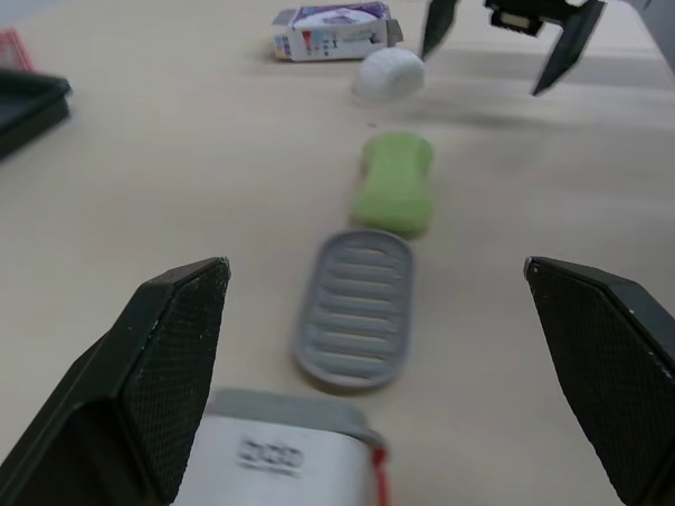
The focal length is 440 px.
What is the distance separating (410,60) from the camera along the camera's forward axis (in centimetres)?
38.8

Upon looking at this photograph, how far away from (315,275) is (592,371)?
0.601ft

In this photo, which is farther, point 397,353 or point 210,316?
point 397,353

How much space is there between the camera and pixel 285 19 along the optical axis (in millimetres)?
449

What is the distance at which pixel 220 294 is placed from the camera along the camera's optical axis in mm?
98

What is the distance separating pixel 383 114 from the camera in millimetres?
390

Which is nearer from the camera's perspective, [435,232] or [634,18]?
[435,232]

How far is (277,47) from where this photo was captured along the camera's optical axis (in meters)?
0.449

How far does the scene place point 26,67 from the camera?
47.5 centimetres

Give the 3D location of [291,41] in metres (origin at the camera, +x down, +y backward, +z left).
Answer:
(-0.217, -0.444, 0.048)

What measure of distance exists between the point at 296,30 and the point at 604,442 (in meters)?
0.450

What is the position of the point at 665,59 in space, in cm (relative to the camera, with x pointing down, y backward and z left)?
(-19.5, -42.8, -33.0)

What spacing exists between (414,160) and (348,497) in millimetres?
213

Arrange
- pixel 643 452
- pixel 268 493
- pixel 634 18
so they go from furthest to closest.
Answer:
pixel 634 18 → pixel 268 493 → pixel 643 452

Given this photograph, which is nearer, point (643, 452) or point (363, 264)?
point (643, 452)

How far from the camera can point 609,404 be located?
0.072 metres

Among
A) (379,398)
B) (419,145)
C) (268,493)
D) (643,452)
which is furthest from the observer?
(419,145)

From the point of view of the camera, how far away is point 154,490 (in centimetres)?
6.6

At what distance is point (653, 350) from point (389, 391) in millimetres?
156

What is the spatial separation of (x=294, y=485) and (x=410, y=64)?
35.6cm

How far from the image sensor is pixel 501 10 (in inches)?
13.45

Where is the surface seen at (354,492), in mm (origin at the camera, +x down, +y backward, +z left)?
(81, -147, -6)

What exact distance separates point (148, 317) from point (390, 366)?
159mm
